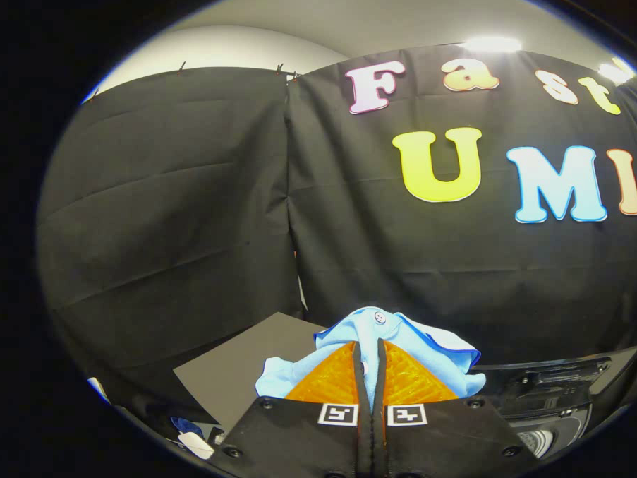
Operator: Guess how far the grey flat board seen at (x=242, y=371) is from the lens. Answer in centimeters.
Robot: 30.3 centimeters
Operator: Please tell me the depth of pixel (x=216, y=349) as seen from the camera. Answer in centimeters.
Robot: 36.5 centimeters
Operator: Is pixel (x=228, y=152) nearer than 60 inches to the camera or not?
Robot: Yes
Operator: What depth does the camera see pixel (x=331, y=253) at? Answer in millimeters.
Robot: 969 millimeters
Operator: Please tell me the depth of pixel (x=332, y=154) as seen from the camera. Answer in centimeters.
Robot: 90.5 centimeters
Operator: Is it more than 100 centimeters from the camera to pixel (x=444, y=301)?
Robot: No
